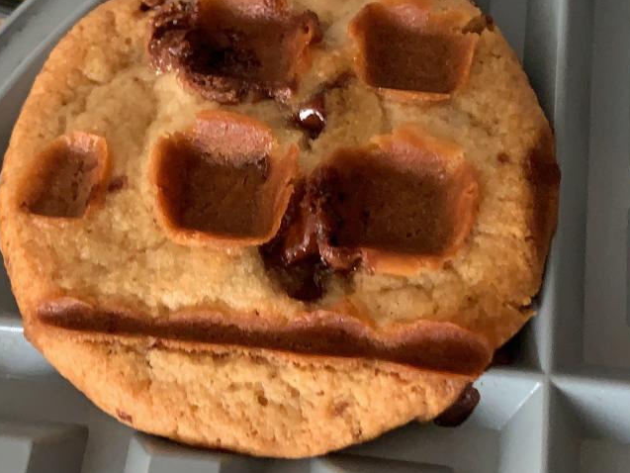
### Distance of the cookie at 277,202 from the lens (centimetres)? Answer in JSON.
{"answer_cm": 19.8}

